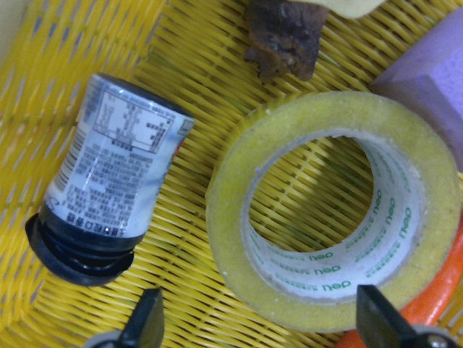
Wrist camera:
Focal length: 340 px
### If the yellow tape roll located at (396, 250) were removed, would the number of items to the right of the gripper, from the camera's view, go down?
Yes.

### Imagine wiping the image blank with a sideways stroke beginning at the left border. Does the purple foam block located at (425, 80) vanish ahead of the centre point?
No.

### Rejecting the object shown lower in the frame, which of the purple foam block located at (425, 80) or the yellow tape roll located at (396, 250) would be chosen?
The purple foam block.

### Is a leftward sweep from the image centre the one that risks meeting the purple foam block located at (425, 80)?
No.

